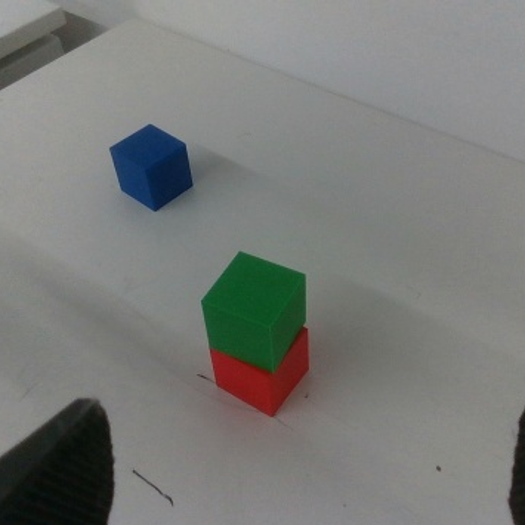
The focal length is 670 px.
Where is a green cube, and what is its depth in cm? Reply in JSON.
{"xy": [255, 300], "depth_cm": 41.8}
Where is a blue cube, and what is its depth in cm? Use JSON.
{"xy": [150, 154], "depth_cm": 59.5}
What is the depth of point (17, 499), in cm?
8.1
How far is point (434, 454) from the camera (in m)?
0.461
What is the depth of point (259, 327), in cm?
41.1
